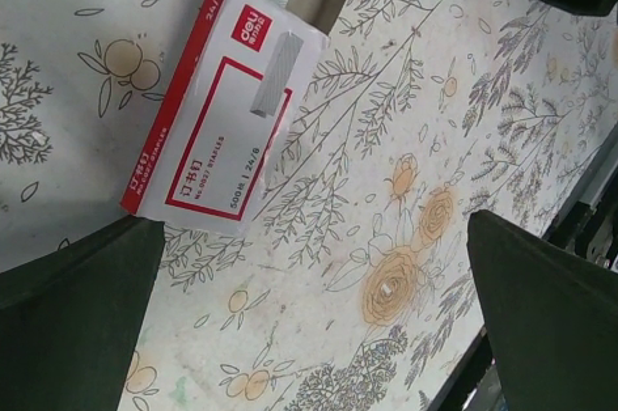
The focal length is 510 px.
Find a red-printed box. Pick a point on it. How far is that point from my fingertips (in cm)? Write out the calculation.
Where the fingertips would meet: pixel (310, 217), depth ≈ 14.9 cm
Red-printed box: pixel (244, 73), depth ≈ 14.2 cm
Forward = object depth - fingertip depth = 14.2 - 14.9 = -0.7 cm
Right of the fingertips ≈ -1.8 cm
Down from the fingertips ≈ -4.1 cm
Distance = sqrt(forward^2 + right^2 + down^2) = sqrt((-0.7)^2 + (-1.8)^2 + (-4.1)^2) = 4.5 cm
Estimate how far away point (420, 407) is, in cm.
29.5
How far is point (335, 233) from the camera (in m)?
0.207
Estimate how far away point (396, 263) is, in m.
0.241
